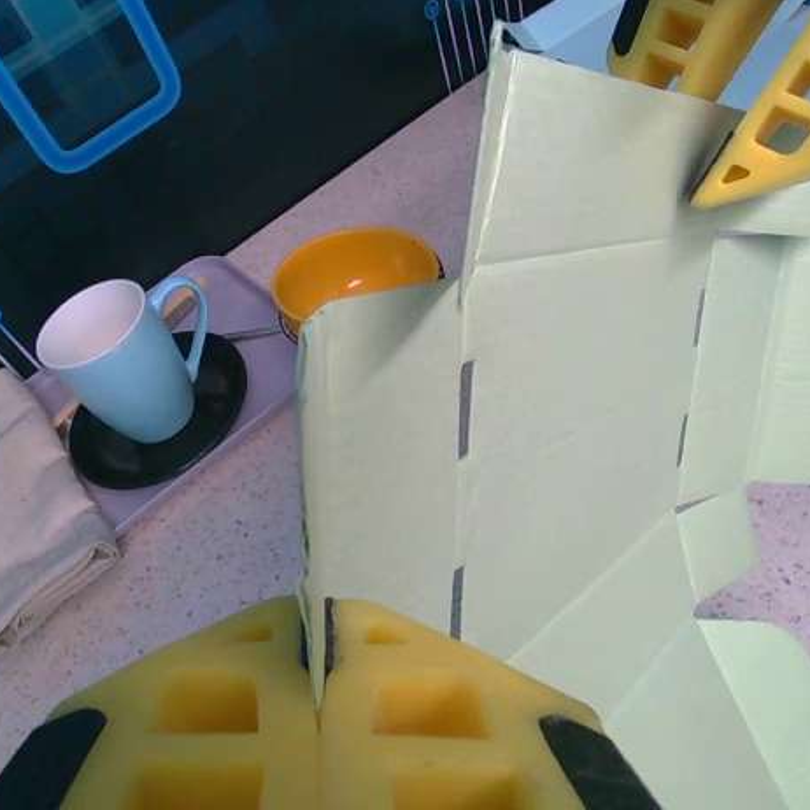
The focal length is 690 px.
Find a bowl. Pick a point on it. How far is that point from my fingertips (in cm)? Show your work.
Where the fingertips would meet: pixel (321, 639), depth ≈ 9.3 cm
Bowl: pixel (353, 262), depth ≈ 49.5 cm
Ahead = object depth − fingertip depth = 49.5 − 9.3 = 40.2 cm
Right of the fingertips ≈ 2.9 cm
Down from the fingertips ≈ -12.6 cm
Straight-line distance = √(ahead² + right² + down²) = √(40.2² + 2.9² + (-12.6)²) = 42.2 cm
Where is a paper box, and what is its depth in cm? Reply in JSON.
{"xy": [516, 425], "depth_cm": 14.8}
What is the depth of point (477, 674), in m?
0.070
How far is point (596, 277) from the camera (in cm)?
16.1
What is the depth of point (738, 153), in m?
0.171
